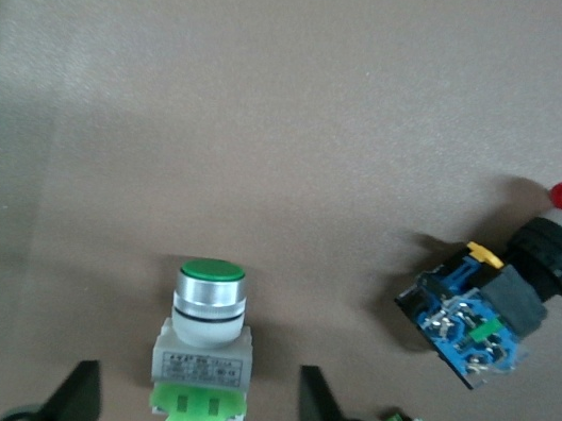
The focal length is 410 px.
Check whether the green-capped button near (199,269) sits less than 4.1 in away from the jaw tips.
yep
